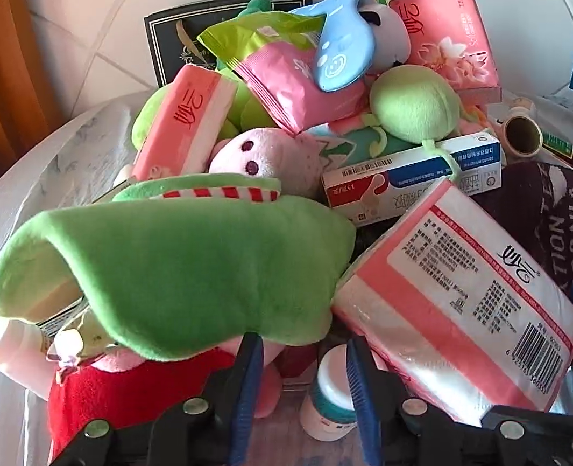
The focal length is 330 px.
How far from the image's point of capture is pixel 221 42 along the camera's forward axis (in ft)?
0.64

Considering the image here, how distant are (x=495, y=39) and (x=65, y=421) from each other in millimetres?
821

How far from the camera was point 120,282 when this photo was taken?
8.1cm

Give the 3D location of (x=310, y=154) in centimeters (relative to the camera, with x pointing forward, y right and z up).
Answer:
(22.6, 1.6, 5.4)

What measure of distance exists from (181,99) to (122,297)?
0.20 meters

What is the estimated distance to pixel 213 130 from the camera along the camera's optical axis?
24.3 cm

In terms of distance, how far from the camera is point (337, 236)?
168 millimetres

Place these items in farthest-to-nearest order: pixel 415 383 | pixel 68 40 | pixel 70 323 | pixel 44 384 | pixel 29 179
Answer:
1. pixel 68 40
2. pixel 29 179
3. pixel 44 384
4. pixel 415 383
5. pixel 70 323

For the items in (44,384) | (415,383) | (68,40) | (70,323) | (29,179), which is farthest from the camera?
(68,40)

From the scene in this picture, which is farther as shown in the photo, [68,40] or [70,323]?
[68,40]

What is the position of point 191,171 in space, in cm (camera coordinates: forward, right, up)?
(23.2, -6.8, 4.5)

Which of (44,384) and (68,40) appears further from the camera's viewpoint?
(68,40)

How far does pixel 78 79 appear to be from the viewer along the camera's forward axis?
0.65m

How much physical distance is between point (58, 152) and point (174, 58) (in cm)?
26.2

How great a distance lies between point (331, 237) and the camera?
0.540 ft

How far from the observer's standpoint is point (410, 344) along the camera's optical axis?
126 mm

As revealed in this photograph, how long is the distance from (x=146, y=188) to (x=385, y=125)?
169 mm

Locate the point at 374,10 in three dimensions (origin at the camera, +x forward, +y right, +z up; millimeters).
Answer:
(216, 67, 179)

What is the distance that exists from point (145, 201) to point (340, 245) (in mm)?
98

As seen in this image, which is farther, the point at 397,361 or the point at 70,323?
the point at 397,361

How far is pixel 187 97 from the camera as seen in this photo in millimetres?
234

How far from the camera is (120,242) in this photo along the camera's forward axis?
87mm

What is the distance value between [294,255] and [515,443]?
108 mm
